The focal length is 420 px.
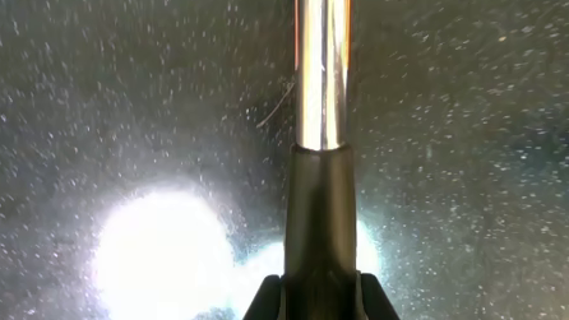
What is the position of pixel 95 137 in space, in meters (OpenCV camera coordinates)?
(-0.080, -0.010, 0.184)

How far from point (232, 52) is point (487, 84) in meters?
0.115

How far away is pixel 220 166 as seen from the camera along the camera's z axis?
185 millimetres

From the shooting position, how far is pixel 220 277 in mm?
189

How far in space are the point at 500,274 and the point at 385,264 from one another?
0.056 metres

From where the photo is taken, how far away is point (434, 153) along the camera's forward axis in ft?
0.608

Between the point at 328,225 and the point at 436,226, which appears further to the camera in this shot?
the point at 436,226

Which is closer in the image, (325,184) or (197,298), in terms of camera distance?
(325,184)

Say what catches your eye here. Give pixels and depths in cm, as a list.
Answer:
- hammer (323, 35): 7.8 cm

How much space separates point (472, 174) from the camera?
186 millimetres

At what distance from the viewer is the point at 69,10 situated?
18.0 centimetres

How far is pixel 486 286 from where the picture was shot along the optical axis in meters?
0.191

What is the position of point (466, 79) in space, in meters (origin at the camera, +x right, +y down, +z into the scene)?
(0.082, -0.037, 0.183)

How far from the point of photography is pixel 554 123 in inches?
7.28

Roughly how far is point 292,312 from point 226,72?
0.388 feet

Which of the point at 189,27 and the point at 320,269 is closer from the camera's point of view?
the point at 320,269

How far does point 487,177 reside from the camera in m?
0.186
